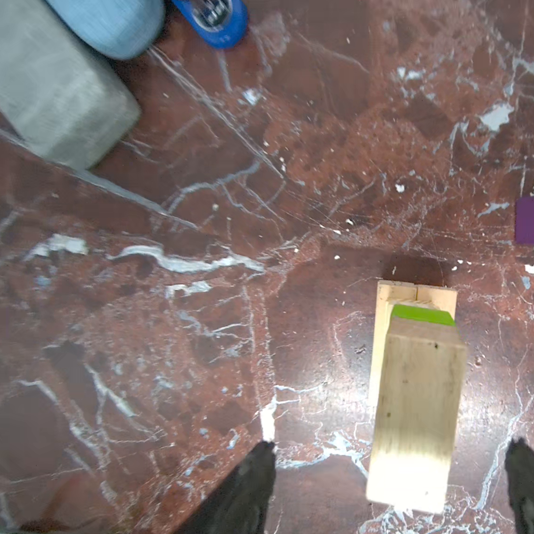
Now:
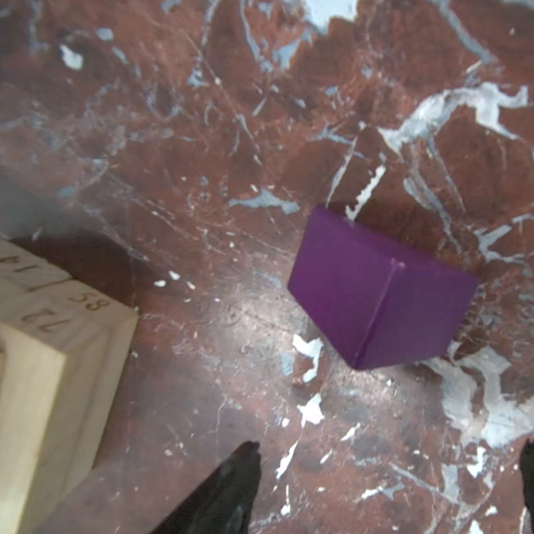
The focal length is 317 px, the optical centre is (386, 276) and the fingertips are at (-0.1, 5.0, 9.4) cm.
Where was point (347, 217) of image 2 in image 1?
[532, 196]
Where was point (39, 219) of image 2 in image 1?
[393, 262]
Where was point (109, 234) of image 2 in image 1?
[426, 255]
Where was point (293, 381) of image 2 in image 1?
[532, 290]
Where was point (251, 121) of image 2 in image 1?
[478, 178]
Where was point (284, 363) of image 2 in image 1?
[524, 282]
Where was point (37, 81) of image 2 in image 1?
[387, 203]
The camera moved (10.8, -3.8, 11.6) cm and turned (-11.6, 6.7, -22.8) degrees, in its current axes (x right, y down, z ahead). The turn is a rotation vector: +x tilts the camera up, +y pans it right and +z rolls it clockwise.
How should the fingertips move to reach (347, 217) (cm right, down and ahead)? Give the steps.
Match in image 1: (532, 196)
Lens distortion: small
Corrected for the turn = (532, 196) rotated by (11.6, -6.7, 22.8) degrees = (528, 189)
Shift in x = 528 - 347 = 181 px
Pixels from centre = 528 - 386 = 142 px
Depth = (focal length * move right - pixels from centre * move ahead) / shift = (317 * 10.8 - 142 * 11.6) / 181 = (3423.6 - 1647.2) / 181 = 1776.4 / 181 = 9.8 cm
Right of the camera = (x - centre x) * depth / focal length = (347 - 386) * 9.8 / 317 = -1.2 cm
Down from the camera = (y - centre y) * depth / focal length = (217 - 276) * 9.8 / 317 = -1.8 cm
From the fingertips = (right, down, depth) - fingertips = (-1.2, -1.8, 9.8) - (-0.1, 5.0, 9.4) = (-1.1, -6.8, 0.4) cm
Between the fingers? no
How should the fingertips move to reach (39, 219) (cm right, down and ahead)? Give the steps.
Match in image 1: (393, 262)
Lens distortion: small
Corrected for the turn = (393, 262) rotated by (11.6, -6.7, 22.8) degrees = (374, 194)
Shift in x = 374 - 39 = 335 px
Pixels from centre = 374 - 386 = -12 px
Depth = (focal length * move right - pixels from centre * move ahead) / shift = (317 * 10.8 - (-12) * 11.6) / 335 = (3423.6 - (-139.2)) / 335 = 3562.8 / 335 = 10.6 cm
Right of the camera = (x - centre x) * depth / focal length = (39 - 386) * 10.6 / 317 = -11.6 cm
Down from the camera = (y - centre y) * depth / focal length = (219 - 276) * 10.6 / 317 = -1.9 cm
From the fingertips = (right, down, depth) - fingertips = (-11.6, -1.9, 10.6) - (-0.1, 5.0, 9.4) = (-11.5, -6.9, 1.2) cm
Between the fingers? no
